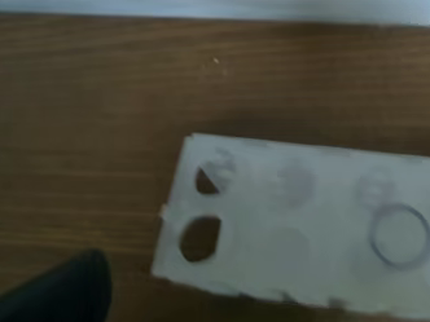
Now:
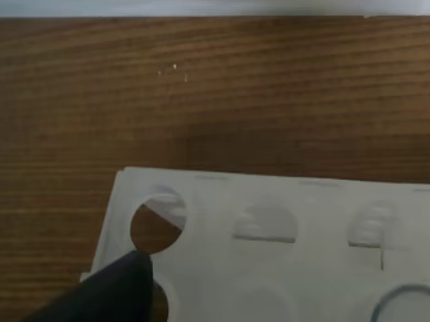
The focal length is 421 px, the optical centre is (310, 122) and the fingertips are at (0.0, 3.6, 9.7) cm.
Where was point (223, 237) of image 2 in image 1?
[263, 188]
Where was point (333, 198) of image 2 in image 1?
[345, 164]
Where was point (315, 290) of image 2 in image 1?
[328, 229]
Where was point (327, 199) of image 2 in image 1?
[340, 165]
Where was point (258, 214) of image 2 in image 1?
[289, 173]
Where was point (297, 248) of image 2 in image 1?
[317, 198]
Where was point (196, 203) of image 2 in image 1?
[244, 163]
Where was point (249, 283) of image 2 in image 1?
[281, 221]
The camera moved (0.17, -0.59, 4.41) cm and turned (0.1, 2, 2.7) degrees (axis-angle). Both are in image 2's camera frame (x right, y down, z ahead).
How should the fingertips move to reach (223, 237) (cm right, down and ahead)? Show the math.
In image 1: (263, 188)
Lens distortion: small
Corrected for the turn = (263, 188) rotated by (-0.1, -2, -2.7) degrees = (251, 192)
Disparity in y = 192 - 237 = -45 px
Pixels from centre = 192 - 122 = 70 px
Depth = (focal length * move down - pixels from centre * move ahead) / disparity = (421 * (-0.59) - 70 * 4.41) / (-45) = (-248.39 - 308.7) / (-45) = -557.09 / (-45) = 12.4 cm
Right of the camera = (x - centre x) * depth / focal length = (223 - 310) * 12.4 / 421 = -2.6 cm
Down from the camera = (y - centre y) * depth / focal length = (237 - 122) * 12.4 / 421 = 3.4 cm
From the fingertips = (right, down, depth) - fingertips = (-2.6, 3.4, 12.4) - (0.0, 3.6, 9.7) = (-2.6, -0.2, 2.7) cm
Between the fingers? no
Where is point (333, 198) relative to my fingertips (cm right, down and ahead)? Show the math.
In image 1: (345, 164)
Lens distortion: small
Corrected for the turn = (345, 164) rotated by (-0.1, -2, -2.7) degrees = (332, 163)
Disparity in y = 163 - 198 = -35 px
Pixels from centre = 163 - 122 = 41 px
Depth = (focal length * move down - pixels from centre * move ahead) / disparity = (421 * (-0.59) - 41 * 4.41) / (-35) = (-248.39 - 180.81) / (-35) = -429.2 / (-35) = 12.3 cm
Right of the camera = (x - centre x) * depth / focal length = (333 - 310) * 12.3 / 421 = 0.7 cm
Down from the camera = (y - centre y) * depth / focal length = (198 - 122) * 12.3 / 421 = 2.2 cm
From the fingertips = (right, down, depth) - fingertips = (0.7, 2.2, 12.3) - (0.0, 3.6, 9.7) = (0.7, -1.4, 2.6) cm
Between the fingers? no
